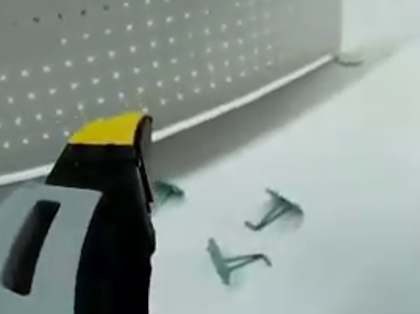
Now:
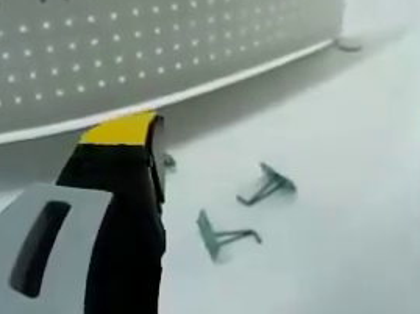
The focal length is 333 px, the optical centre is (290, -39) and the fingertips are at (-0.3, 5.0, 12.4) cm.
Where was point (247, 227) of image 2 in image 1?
[256, 251]
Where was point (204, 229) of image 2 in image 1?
[215, 256]
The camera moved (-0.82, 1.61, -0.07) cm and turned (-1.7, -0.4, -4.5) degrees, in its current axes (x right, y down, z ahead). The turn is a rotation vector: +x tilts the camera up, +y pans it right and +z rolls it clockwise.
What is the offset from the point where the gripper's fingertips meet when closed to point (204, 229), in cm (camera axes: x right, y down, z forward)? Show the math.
In image 1: (215, 256)
Lens distortion: too large to triangulate
Depth ≈ 18.0 cm
Right of the camera ≈ -6.3 cm
Down from the camera ≈ 19.8 cm
Offset = (right, down, depth) − fingertips = (-6.3, 19.8, 18.0) − (-0.3, 5.0, 12.4) = (-6.0, 14.8, 5.6) cm
Would closing now pinch that exact spot? no
